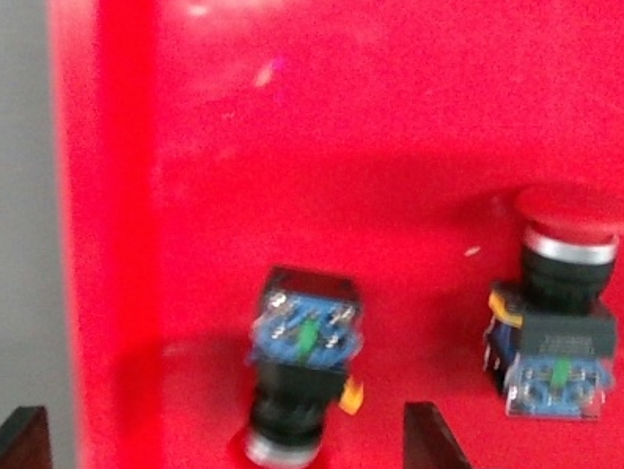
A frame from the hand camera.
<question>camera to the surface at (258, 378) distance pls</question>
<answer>around 22.0 cm</answer>
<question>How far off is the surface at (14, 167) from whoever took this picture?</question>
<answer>around 21.8 cm</answer>
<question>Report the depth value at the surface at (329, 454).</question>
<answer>around 26.0 cm</answer>
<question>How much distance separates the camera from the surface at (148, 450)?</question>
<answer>around 25.2 cm</answer>
